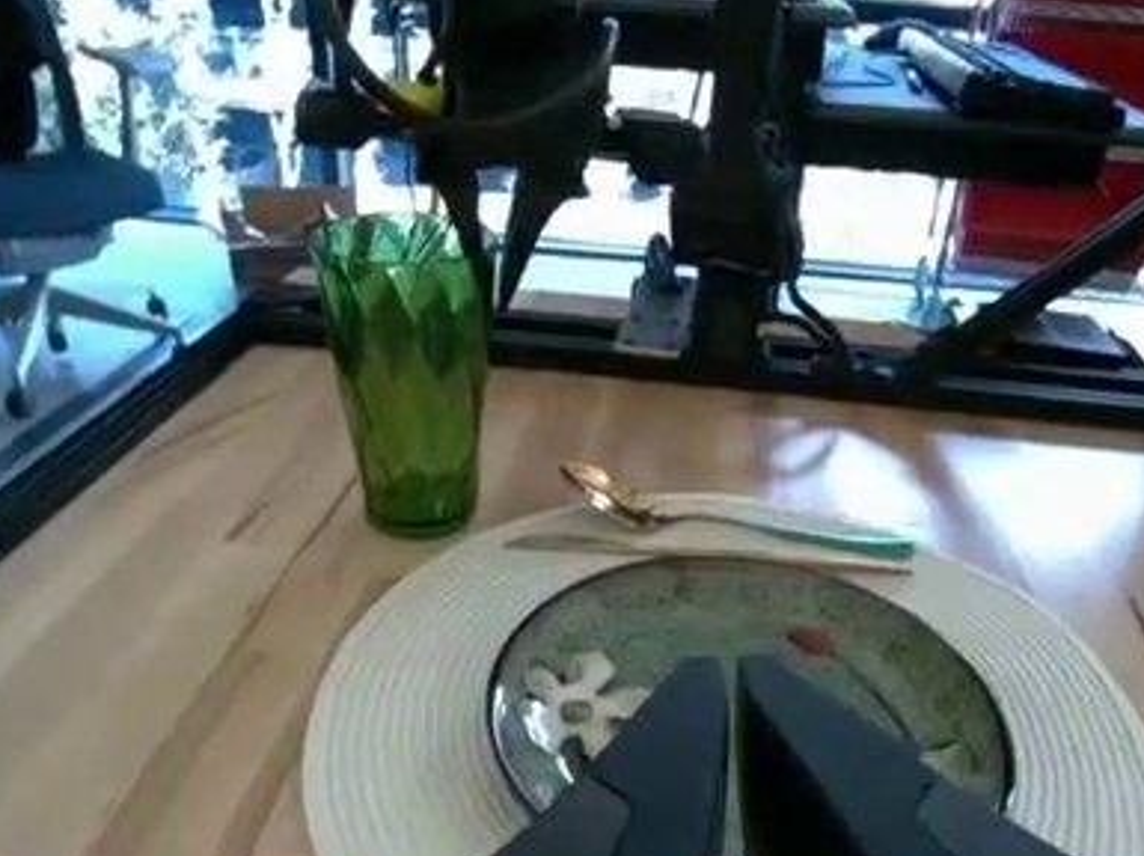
camera-nearest of the green cup and the gold spoon - The green cup.
the green cup grasp width - 7.5 cm.
the green cup overall length - 16.5 cm.
